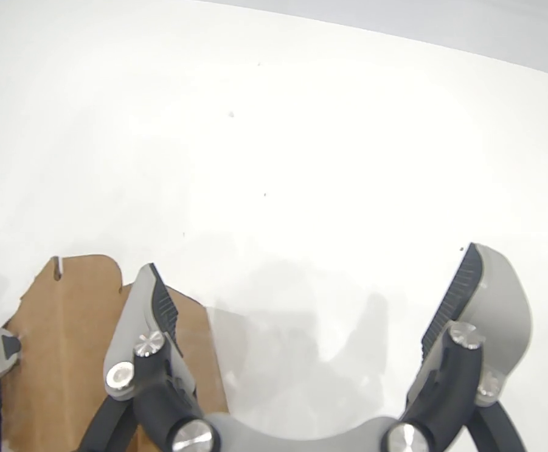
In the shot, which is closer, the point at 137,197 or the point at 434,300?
the point at 434,300

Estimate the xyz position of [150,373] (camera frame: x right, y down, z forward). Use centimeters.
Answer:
(-3.1, 3.7, 7.3)

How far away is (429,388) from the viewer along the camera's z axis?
67 mm

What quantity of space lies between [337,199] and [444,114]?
5.97 inches

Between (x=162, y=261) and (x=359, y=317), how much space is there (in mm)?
163

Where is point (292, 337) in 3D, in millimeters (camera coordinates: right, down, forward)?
(15, 80, 206)

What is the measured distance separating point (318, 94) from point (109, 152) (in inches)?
8.75

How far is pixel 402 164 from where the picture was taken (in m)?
0.266

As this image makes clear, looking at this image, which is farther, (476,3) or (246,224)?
(476,3)

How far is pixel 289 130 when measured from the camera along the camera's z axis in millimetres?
295

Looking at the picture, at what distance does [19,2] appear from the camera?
47.1cm

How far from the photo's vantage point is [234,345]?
0.207 m

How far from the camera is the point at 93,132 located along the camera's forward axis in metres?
0.317

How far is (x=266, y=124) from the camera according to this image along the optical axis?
30.1cm

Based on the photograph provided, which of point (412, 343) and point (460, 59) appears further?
point (460, 59)

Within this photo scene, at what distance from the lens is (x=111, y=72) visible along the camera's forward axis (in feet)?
1.184

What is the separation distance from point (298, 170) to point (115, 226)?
171 millimetres

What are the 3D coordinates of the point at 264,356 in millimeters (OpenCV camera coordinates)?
(-5, 92, 202)

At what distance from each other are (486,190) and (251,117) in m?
0.233

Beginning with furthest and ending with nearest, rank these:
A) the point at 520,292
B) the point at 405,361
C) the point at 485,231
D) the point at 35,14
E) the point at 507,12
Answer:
the point at 507,12 → the point at 35,14 → the point at 485,231 → the point at 405,361 → the point at 520,292

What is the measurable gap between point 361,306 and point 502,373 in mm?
143

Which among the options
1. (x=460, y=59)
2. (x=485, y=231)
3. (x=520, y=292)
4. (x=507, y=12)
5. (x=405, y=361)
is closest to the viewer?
(x=520, y=292)

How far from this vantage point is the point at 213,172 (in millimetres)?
280
